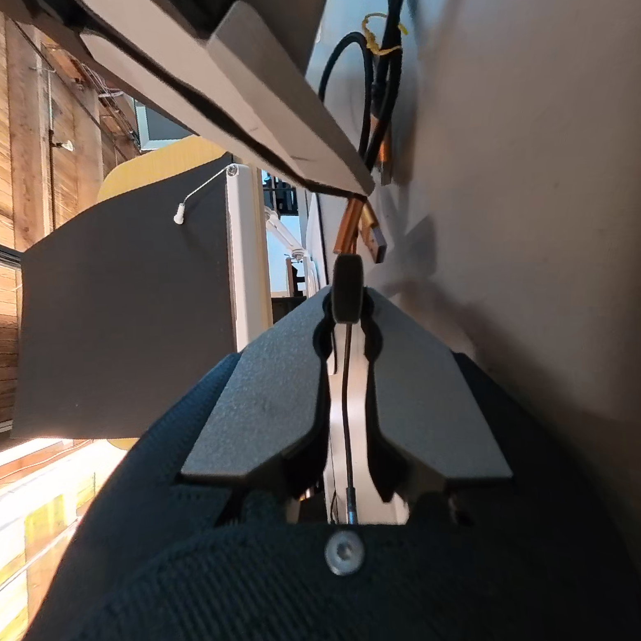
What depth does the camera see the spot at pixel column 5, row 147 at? 380.5 centimeters
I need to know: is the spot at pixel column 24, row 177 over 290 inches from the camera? no
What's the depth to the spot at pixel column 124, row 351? 40.3 centimeters
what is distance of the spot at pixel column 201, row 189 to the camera 37.2 centimeters
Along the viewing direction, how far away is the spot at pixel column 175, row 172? 39.4 centimeters
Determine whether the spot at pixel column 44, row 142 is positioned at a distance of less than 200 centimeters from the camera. no
